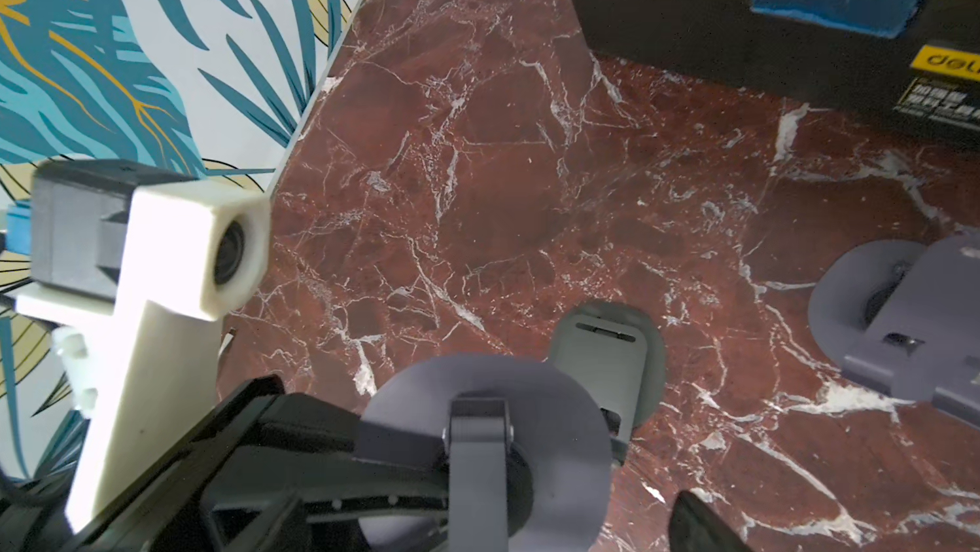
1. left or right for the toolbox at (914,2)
right
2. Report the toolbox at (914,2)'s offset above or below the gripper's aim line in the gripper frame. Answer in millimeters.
up by 96
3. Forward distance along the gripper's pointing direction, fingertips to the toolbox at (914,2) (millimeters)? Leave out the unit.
151
